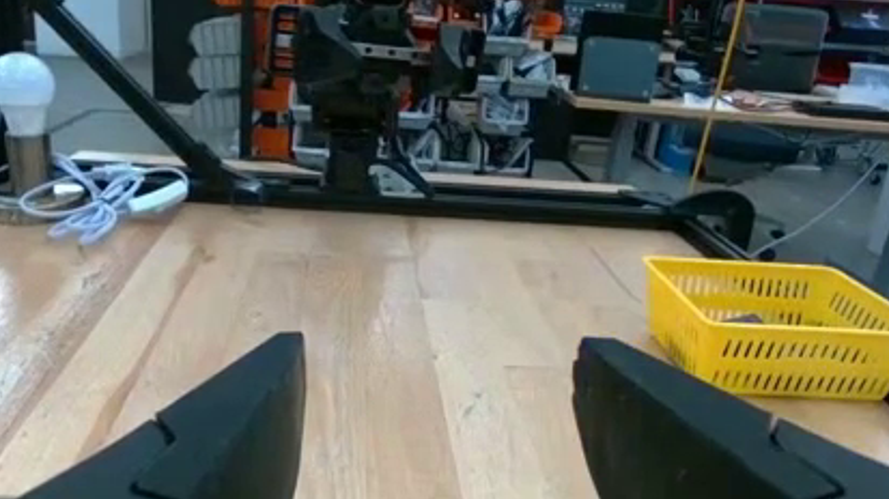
how much do we shift the wrist sideways to center the fingers on the yellow basket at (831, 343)
(in cm) Roughly is fine. Don't use digits.
Twenty-seven centimetres right
Would a 70 centimetres advance of the TCP along its approach vector fall short of the yellow basket?
No
